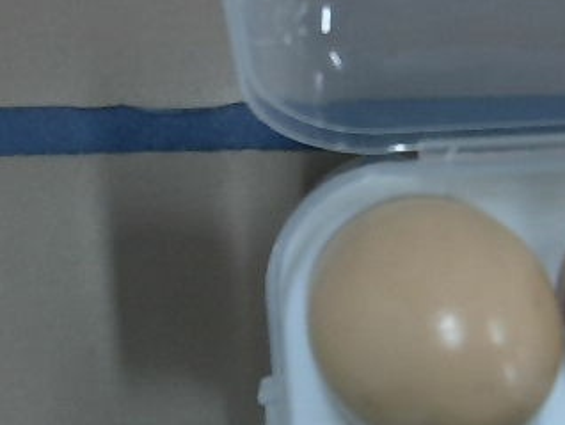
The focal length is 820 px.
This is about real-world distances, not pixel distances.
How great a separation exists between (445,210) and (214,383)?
0.264 ft

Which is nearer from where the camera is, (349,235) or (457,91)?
(349,235)

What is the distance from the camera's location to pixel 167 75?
0.177 metres

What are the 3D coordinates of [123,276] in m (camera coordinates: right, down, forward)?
(-0.035, 0.014, 0.185)

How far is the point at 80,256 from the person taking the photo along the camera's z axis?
0.184m

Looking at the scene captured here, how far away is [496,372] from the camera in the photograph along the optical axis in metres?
0.122

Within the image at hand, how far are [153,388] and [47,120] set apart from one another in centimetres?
6.4

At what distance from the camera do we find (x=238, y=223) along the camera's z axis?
0.594 ft

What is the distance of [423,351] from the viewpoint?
0.399 ft

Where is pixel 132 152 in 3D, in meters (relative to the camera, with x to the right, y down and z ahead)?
(-0.032, -0.013, 0.180)

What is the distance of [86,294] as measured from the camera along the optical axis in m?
0.186

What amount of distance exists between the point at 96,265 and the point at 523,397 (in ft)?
0.328

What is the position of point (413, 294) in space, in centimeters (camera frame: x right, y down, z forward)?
(2.0, 1.2, 12.2)

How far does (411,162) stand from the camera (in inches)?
5.69

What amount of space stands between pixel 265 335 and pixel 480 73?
7.4 centimetres

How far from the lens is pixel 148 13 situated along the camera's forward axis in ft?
0.573

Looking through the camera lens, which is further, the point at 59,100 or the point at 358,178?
the point at 59,100

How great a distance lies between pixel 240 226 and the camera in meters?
0.181
